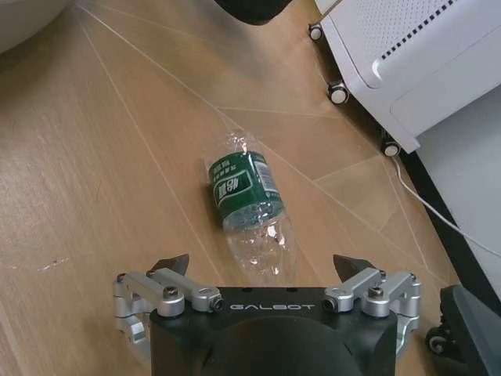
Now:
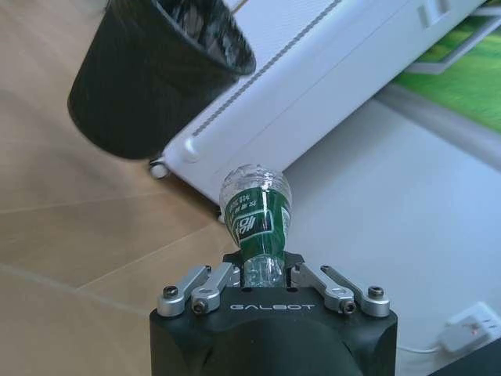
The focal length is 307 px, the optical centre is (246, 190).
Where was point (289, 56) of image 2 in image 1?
out of view
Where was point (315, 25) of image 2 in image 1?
out of view
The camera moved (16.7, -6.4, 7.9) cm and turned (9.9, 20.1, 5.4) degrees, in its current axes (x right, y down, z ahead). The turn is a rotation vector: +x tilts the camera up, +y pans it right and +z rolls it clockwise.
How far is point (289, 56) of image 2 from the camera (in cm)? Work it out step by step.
Match in image 1: out of view, so can't triangulate
Depth by eye ≈ 76.4 cm
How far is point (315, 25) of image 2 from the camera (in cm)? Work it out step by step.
Match in image 1: out of view, so can't triangulate
Depth by eye ≈ 73.9 cm
